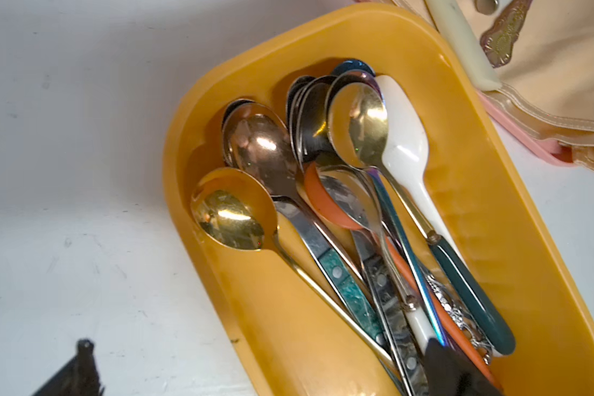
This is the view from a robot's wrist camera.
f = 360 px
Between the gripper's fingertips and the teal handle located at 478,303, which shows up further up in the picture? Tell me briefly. The teal handle located at 478,303 is further up in the picture.
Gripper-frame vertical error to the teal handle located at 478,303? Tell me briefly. The gripper should go 3.4 in down.
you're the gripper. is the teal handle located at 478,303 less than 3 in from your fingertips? no
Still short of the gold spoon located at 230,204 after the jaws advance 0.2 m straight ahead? no
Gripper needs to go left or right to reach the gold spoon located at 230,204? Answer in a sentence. In this image, the gold spoon located at 230,204 sits on the gripper's left.
